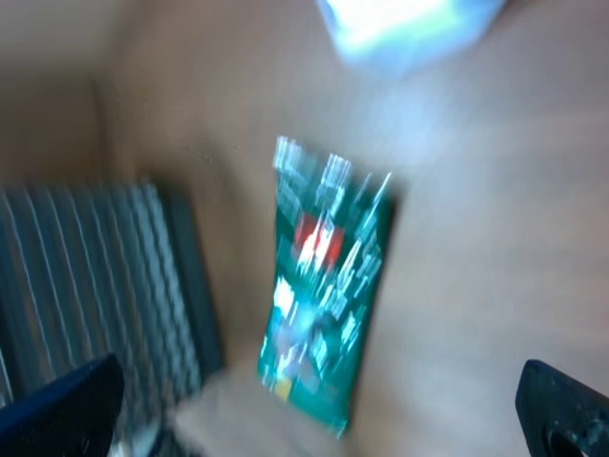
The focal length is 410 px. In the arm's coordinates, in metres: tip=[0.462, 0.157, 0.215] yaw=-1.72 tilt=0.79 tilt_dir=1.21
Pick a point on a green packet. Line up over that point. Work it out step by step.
Green packet: at (333, 203)
Going straight down, the gripper lands at: (582, 212)
Offset right in the picture: about -0.197 m
Offset up in the picture: about -0.026 m (as if seen from straight overhead; perspective puts the point's pixel above the landing spot)
Picture right, in the arm's axes = (cos(yaw), sin(yaw)) = (cos(-1.72), sin(-1.72)) = (-0.149, -0.989)
Picture up, in the arm's axes = (-sin(yaw), cos(yaw)) = (0.989, -0.149)
Move = offset right * picture right + offset up * picture up = -0.197 * (-0.149, -0.989) + (-0.026) * (0.989, -0.149) = (0.004, 0.199) m
New position = tip + move = (0.462, 0.157) + (0.004, 0.199) = (0.466, 0.356) m
Length of the move = sqrt(0.004^2 + 0.199^2) = 0.199 m
Lined up to begin with (within 0.02 m)? 0.199 >= 0.02, so no
